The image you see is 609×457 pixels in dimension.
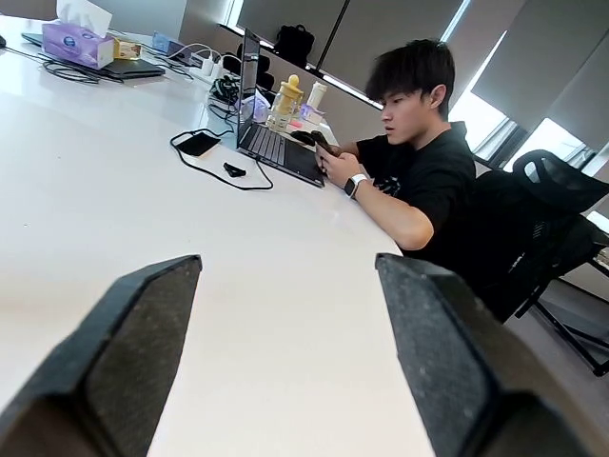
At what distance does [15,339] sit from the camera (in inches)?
7.06

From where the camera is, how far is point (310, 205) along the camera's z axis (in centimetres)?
56.2

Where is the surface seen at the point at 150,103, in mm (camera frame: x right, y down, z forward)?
(-307, -293, 602)

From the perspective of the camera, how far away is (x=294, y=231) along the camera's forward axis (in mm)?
446

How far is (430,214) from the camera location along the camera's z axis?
62.0 centimetres

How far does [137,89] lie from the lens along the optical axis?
629 mm

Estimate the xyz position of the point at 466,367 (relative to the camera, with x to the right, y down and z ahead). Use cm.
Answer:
(3.5, 2.5, 6.0)

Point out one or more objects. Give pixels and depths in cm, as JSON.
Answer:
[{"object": "laptop", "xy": [278, 151], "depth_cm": 70.2}]

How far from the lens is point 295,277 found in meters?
0.358

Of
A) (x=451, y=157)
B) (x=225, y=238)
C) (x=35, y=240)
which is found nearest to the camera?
(x=35, y=240)

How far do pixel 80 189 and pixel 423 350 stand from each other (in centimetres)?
36.5

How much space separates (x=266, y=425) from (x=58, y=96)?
0.560 meters

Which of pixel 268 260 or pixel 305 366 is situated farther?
pixel 268 260

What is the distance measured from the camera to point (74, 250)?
0.818ft

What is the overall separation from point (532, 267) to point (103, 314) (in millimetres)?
1121

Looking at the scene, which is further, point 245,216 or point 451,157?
point 451,157

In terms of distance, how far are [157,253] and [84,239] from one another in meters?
0.061

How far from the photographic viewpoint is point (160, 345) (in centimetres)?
7.5
